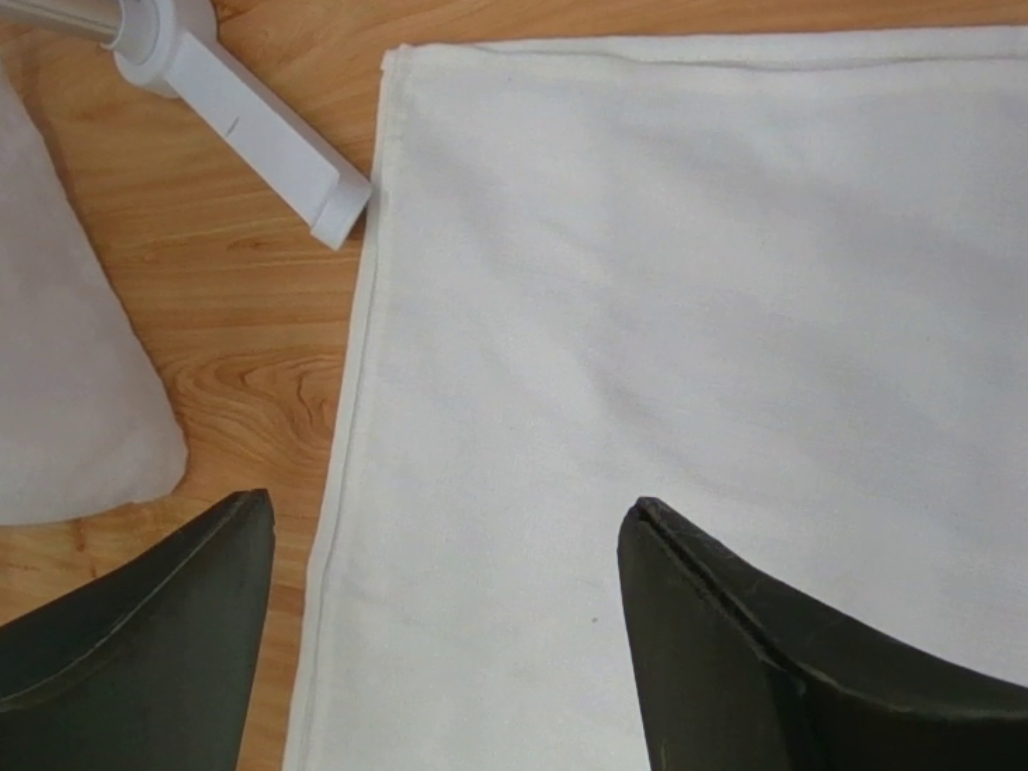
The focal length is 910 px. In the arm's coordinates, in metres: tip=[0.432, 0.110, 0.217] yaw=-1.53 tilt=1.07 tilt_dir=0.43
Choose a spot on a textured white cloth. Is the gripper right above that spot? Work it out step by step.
Textured white cloth: at (878, 291)
Going straight down, the gripper lands at: (778, 483)
Offset right in the picture ≈ 0.035 m
Offset up in the picture ≈ 0.062 m
Picture right, in the arm's axes = (cos(yaw), sin(yaw)) = (cos(-1.53), sin(-1.53)) = (0.041, -0.999)
Picture up, in the arm's axes = (-sin(yaw), cos(yaw)) = (0.999, 0.041)
Move = offset right × picture right + offset up × picture up = 0.035 × (0.041, -0.999) + 0.062 × (0.999, 0.041) = (0.063, -0.032) m
Goal = tip + move = (0.432, 0.110) + (0.063, -0.032) = (0.495, 0.078) m
Length of the move = √(0.063² + (-0.032)²) = 0.071 m
Lined up (within 0.02 m)? 0.071 ≥ 0.02, so no
